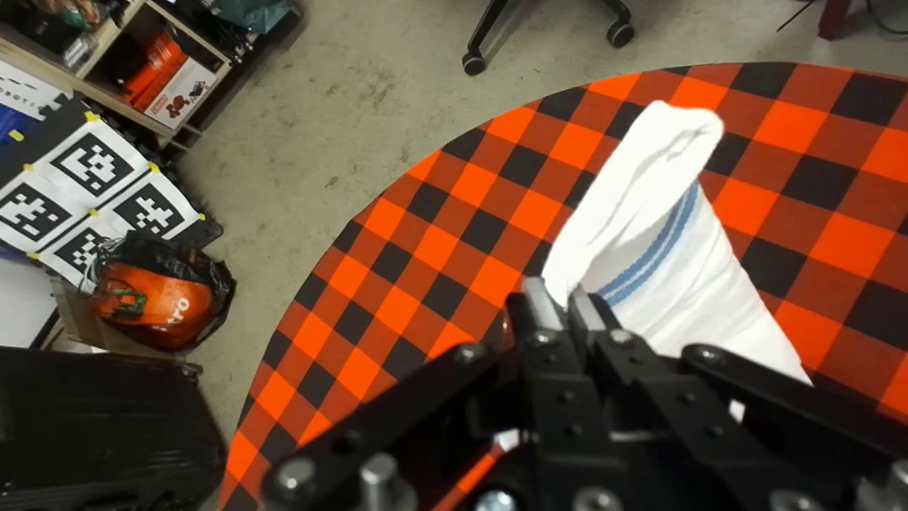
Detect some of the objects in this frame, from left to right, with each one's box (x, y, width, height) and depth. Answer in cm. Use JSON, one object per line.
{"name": "black plastic bin", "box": [0, 348, 225, 163], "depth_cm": 126.4}
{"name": "wooden shelf", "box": [75, 0, 70, 79], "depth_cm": 153.7}
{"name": "orange bag", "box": [90, 231, 146, 120], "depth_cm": 165.9}
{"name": "orange bag", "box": [123, 26, 65, 85], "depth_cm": 178.1}
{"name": "red and white box", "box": [144, 58, 72, 70], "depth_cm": 187.6}
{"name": "red checkered tablecloth", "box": [220, 62, 688, 448], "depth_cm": 43.7}
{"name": "office chair", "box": [462, 0, 173, 76], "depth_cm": 133.2}

